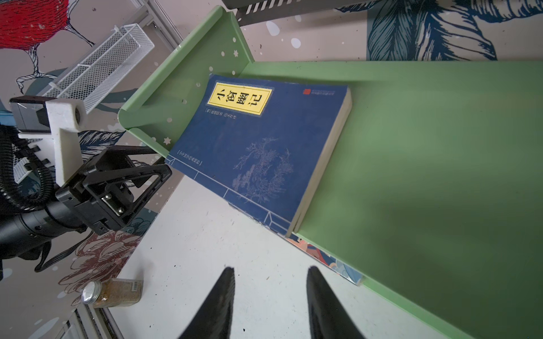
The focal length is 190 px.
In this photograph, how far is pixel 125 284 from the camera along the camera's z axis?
479 millimetres

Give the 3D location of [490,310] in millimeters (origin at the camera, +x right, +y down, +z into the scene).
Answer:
(113, 69, 98)

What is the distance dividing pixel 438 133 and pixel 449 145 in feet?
0.039

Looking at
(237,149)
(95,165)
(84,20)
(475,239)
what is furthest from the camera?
(84,20)

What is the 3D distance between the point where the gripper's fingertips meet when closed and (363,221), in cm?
8.4

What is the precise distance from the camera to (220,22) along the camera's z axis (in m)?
0.255

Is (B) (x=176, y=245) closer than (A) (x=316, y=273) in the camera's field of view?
No

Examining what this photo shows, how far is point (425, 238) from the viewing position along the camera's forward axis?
4.80 inches

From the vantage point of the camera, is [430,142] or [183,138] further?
[183,138]

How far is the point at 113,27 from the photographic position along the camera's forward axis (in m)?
0.491

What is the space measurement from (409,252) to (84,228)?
0.348 m

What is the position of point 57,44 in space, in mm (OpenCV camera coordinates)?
(-478, -257, 429)

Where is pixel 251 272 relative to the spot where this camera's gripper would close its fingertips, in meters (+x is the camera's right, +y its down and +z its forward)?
(-0.042, 0.172, 0.333)

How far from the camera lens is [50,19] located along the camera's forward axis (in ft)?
1.350

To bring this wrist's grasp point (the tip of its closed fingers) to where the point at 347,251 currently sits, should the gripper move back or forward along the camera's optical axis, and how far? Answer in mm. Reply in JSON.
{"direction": "forward", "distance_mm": 40}

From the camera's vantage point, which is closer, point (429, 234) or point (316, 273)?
point (316, 273)

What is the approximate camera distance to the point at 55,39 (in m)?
0.424

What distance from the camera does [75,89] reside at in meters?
0.441

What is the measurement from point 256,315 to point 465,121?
43.1 cm

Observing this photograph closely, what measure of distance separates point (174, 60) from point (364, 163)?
22.7 cm

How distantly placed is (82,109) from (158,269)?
45.3cm

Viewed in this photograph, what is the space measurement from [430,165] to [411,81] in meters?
0.087

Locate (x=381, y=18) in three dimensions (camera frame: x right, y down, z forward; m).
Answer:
(0.192, -0.240, 0.329)

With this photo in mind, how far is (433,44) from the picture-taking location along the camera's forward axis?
1.057 feet

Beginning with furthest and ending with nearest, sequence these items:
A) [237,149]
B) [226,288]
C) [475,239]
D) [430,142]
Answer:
[237,149], [430,142], [475,239], [226,288]

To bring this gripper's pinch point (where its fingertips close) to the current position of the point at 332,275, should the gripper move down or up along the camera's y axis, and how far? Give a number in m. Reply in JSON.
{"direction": "down", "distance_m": 0.146}

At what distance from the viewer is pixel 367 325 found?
1.035 feet
